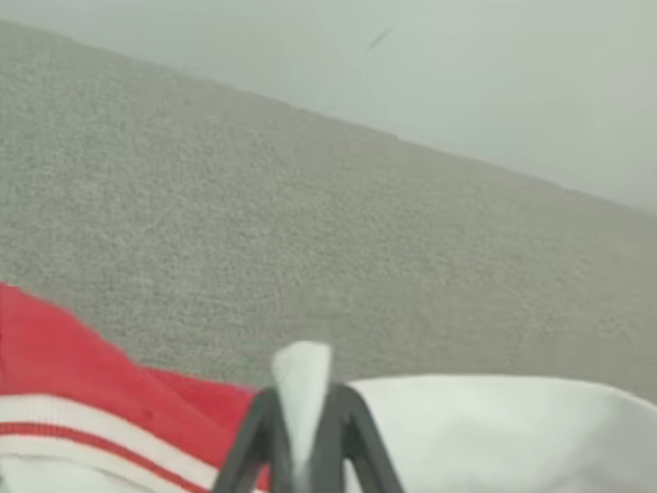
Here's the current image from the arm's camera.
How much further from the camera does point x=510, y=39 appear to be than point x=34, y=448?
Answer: 498 mm
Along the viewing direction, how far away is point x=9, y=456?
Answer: 161 mm
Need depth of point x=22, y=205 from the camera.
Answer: 262 mm
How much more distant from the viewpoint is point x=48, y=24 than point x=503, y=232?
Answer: 163 mm
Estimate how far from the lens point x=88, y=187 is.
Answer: 286 mm
